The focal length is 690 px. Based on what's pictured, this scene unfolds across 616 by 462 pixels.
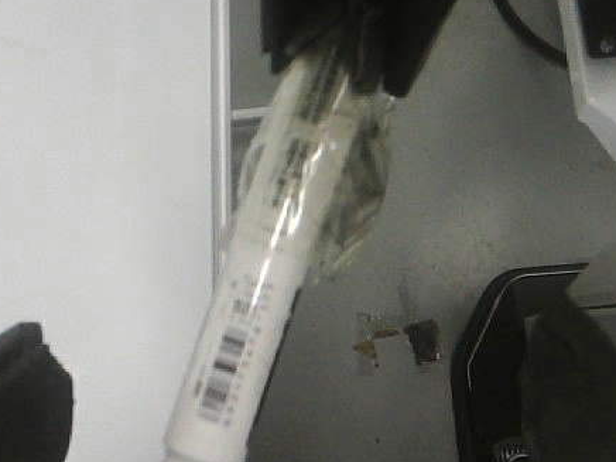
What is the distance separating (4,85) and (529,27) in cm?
106.6

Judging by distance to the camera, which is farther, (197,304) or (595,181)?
(595,181)

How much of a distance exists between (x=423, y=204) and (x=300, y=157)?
42.38 inches

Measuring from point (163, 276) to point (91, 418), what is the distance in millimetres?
96

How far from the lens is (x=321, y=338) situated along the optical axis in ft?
3.783

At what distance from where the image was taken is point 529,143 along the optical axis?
46.68 inches

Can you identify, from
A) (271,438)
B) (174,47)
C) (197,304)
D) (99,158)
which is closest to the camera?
(99,158)

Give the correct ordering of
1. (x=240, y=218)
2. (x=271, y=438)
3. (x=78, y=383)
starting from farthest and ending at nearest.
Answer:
(x=271, y=438) → (x=78, y=383) → (x=240, y=218)

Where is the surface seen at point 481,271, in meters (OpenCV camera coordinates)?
(0.282, 0.067, 1.138)

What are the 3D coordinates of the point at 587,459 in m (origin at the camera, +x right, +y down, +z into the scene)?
(0.035, 0.029, 0.089)

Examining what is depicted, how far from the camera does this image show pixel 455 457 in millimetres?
1070

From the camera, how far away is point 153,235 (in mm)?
432

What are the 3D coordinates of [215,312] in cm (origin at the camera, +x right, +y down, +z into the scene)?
(-1.6, 1.4, 12.1)

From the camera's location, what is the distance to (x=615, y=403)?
87mm

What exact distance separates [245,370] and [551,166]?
113.9cm

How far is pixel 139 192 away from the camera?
16.92 inches

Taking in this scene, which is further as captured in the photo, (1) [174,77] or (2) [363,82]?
(1) [174,77]

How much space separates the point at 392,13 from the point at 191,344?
1.113 feet

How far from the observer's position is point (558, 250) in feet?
3.702

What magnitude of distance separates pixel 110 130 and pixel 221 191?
0.093 metres

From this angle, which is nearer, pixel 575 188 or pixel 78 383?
pixel 78 383

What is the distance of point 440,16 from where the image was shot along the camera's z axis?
0.414 feet

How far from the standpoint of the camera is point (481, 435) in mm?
975
